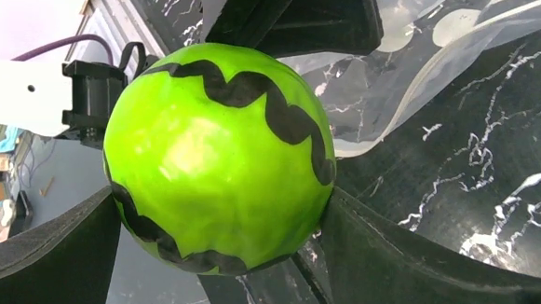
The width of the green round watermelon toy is 71mm.
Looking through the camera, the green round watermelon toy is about 109mm away.
